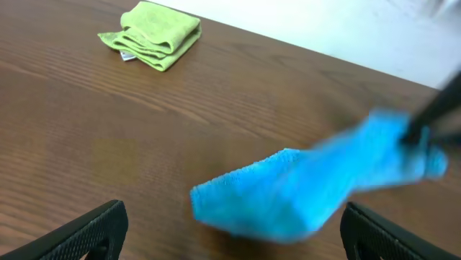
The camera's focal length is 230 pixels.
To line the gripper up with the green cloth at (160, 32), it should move 12.0 cm left and 4.8 cm up.
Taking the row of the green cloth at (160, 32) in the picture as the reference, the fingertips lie below it.
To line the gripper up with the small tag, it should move 16.5 cm left and 1.6 cm up.
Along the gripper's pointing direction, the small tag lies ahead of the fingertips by 30.8 cm.
